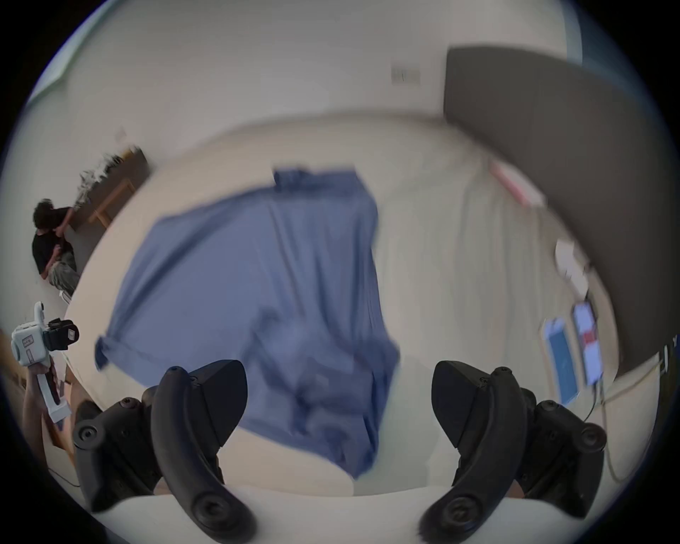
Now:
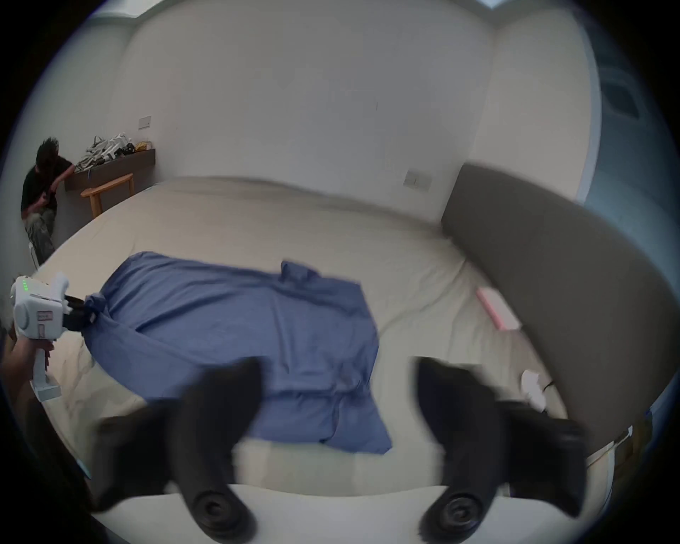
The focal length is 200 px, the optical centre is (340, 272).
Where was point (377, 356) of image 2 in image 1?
[380, 229]
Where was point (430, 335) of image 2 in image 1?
[439, 204]
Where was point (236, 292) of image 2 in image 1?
[237, 212]
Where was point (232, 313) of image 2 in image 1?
[236, 229]
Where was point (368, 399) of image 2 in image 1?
[373, 269]
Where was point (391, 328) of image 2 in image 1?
[393, 205]
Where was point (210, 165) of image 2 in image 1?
[195, 134]
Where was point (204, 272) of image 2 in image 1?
[208, 210]
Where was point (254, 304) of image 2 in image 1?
[254, 215]
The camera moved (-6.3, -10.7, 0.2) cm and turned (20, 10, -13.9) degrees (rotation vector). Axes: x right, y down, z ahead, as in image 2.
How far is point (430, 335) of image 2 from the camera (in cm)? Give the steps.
Same point in image 1: (439, 204)
Lens distortion: too large to triangulate
Depth ≈ 44.2 cm
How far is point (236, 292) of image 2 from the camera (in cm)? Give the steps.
Same point in image 1: (237, 212)
Lens distortion: too large to triangulate
Depth ≈ 42.1 cm
